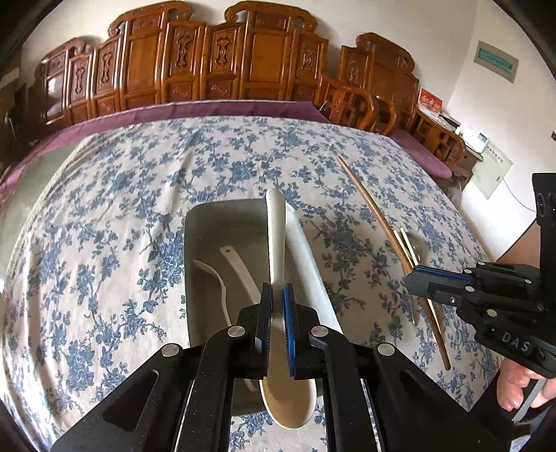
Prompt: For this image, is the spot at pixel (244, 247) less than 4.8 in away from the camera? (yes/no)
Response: no

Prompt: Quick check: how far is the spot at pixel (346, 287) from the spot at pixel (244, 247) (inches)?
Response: approx. 5.4 in

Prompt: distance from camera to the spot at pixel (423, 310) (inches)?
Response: approx. 9.6 in

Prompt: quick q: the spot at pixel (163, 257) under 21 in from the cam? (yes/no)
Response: yes

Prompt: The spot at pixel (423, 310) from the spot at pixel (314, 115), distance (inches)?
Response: approx. 39.2 in

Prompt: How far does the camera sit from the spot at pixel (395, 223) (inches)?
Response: approx. 13.8 in

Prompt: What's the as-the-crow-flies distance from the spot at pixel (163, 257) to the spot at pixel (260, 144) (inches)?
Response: approx. 12.7 in

